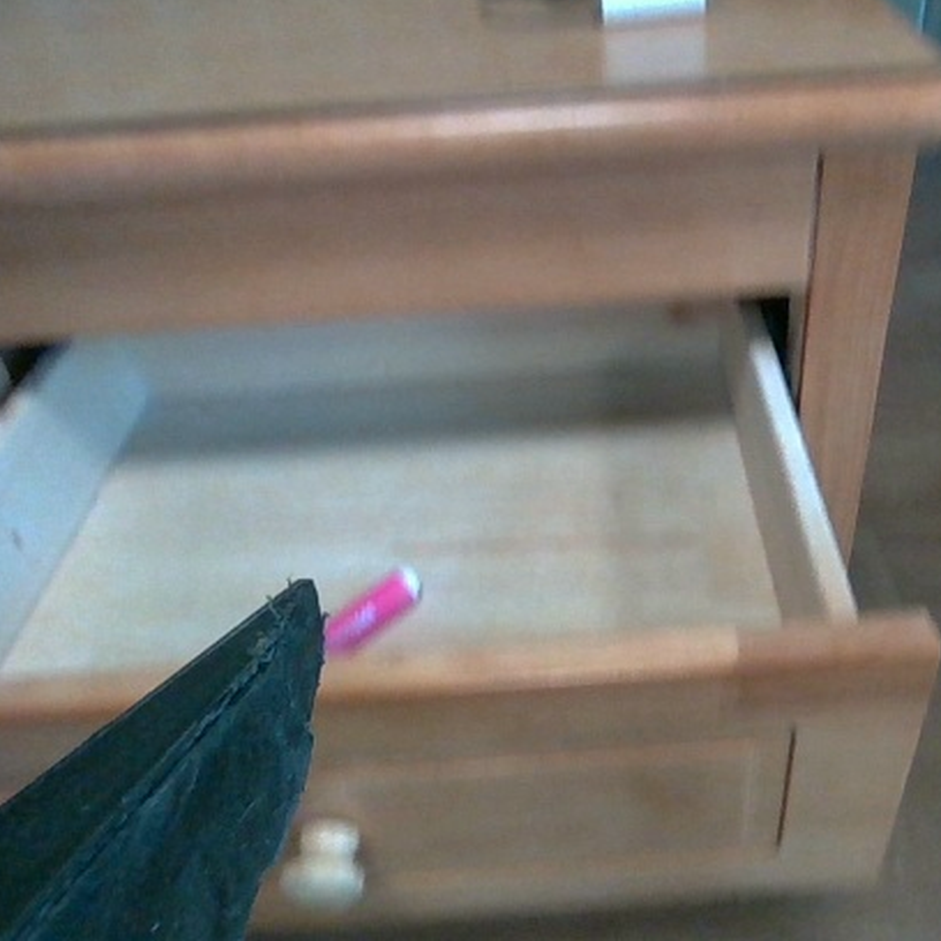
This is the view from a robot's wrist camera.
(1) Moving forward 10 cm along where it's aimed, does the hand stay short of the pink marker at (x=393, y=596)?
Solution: Yes.
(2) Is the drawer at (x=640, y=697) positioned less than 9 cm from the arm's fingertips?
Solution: No.
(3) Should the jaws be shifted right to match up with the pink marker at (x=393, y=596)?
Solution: No.
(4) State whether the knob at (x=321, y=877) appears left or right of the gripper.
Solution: Left.
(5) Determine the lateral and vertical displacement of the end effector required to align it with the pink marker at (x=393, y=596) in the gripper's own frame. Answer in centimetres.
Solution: 10.3 cm to the left and 20.7 cm down.
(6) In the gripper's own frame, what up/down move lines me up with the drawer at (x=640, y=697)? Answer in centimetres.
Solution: 12.7 cm down.
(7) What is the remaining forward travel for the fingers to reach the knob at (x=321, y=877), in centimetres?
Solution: 9.0 cm.
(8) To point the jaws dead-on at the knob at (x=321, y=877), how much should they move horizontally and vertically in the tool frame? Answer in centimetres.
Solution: 9.5 cm to the left and 19.3 cm down.
